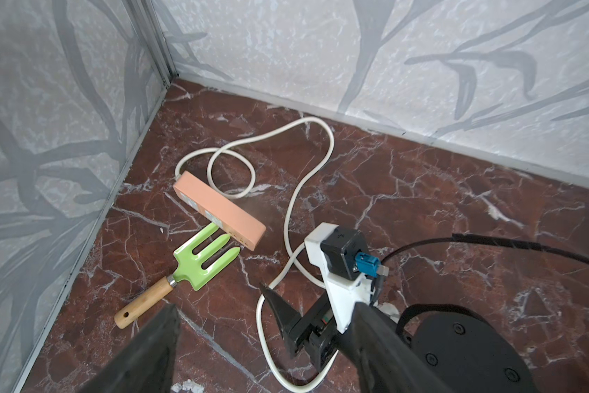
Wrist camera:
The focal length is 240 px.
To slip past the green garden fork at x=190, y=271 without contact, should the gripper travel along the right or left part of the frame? Right.
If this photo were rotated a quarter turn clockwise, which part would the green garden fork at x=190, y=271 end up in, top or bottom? Top.
